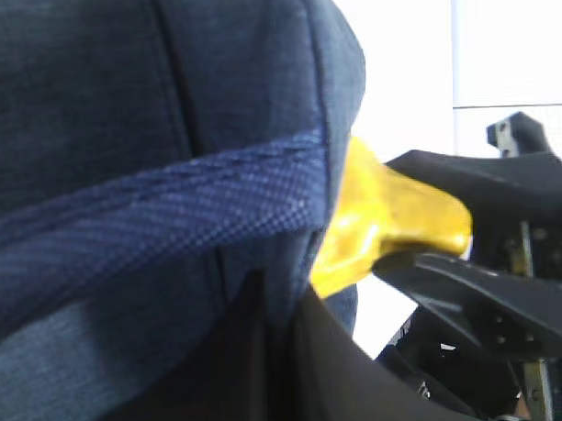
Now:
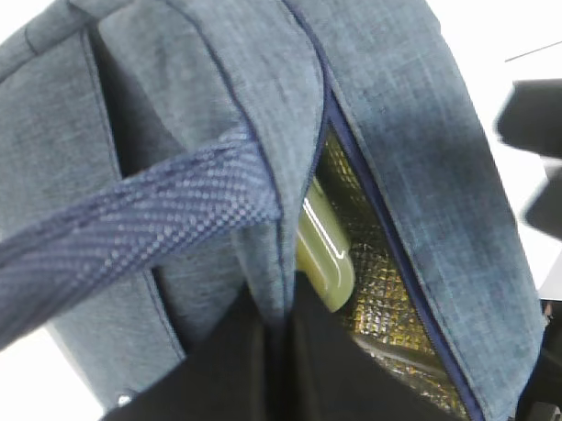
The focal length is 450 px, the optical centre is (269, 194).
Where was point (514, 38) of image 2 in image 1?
[471, 80]
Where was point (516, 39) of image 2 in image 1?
[471, 82]
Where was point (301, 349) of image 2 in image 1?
on the gripper
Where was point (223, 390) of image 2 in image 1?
on the gripper
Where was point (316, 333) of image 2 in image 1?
on the gripper
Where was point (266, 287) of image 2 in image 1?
moved
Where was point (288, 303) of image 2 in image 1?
on the gripper
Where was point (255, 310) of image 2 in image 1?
on the gripper
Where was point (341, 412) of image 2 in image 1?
on the gripper
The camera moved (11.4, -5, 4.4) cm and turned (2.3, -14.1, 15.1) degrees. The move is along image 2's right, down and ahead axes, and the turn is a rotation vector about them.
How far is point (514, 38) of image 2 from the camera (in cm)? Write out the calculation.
Same point in image 1: (471, 80)
Lens distortion: small
Corrected for the turn = (471, 80) rotated by (-2.3, 14.1, -15.1) degrees = (576, 13)
Disparity in x = 576 - 514 = 62 px
Pixels from centre = 576 - 269 = 307 px
Depth = (focal length × move right - pixels from centre × move ahead) / disparity = (450 × 11.4 - 307 × 4.4) / 62 = (5130 - 1350.8) / 62 = 3779.2 / 62 = 61.0 cm
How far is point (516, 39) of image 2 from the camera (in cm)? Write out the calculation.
Same point in image 1: (471, 82)
Lens distortion: small
Corrected for the turn = (471, 82) rotated by (-2.3, 14.1, -15.1) degrees = (577, 15)
Disparity in x = 577 - 516 = 61 px
Pixels from centre = 577 - 269 = 308 px
Depth = (focal length × move right - pixels from centre × move ahead) / disparity = (450 × 11.4 - 308 × 4.4) / 61 = (5130 - 1355.2) / 61 = 3774.8 / 61 = 61.9 cm
